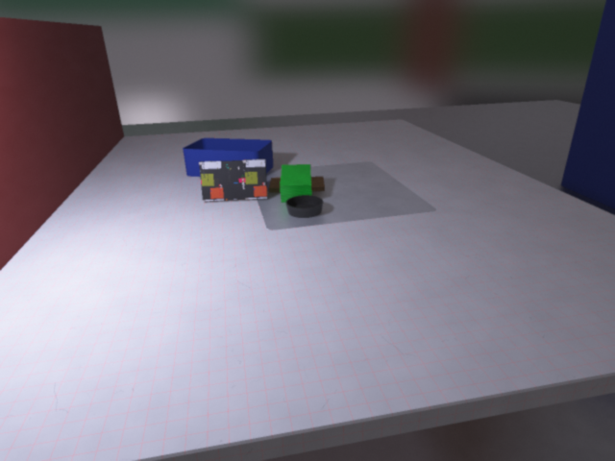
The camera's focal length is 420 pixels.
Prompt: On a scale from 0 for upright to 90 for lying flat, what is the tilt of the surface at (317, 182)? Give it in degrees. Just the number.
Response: 89

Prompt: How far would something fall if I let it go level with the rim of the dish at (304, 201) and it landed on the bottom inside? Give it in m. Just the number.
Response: 0.018

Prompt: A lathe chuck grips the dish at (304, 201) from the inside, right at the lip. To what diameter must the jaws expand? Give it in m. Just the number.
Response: 0.070

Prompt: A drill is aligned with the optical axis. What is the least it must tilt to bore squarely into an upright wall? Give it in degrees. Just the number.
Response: 25

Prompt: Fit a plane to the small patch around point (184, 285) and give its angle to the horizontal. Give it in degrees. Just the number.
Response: 0

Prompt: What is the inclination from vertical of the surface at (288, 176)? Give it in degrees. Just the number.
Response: 81

